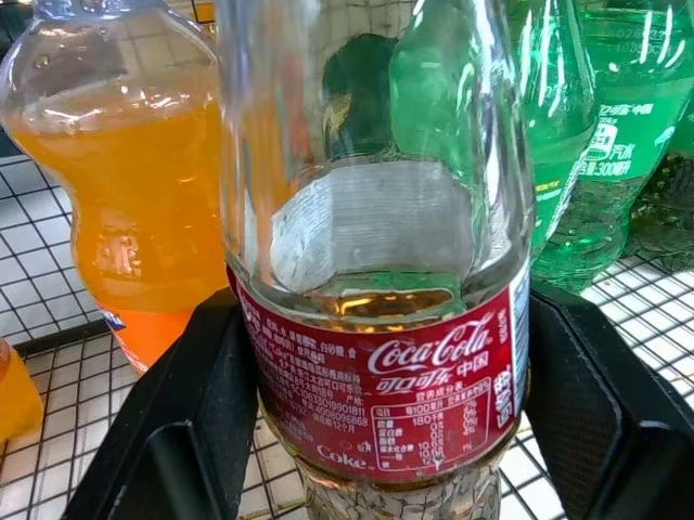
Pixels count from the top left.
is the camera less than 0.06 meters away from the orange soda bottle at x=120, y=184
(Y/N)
N.
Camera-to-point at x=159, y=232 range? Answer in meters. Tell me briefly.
0.106 meters, roughly.
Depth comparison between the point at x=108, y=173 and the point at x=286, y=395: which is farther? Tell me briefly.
The point at x=108, y=173, it's more distant.
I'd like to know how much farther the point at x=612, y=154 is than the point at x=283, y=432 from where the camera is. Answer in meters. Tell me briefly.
Depth difference is 0.074 meters.
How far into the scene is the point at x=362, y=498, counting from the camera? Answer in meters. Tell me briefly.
0.072 meters or so.
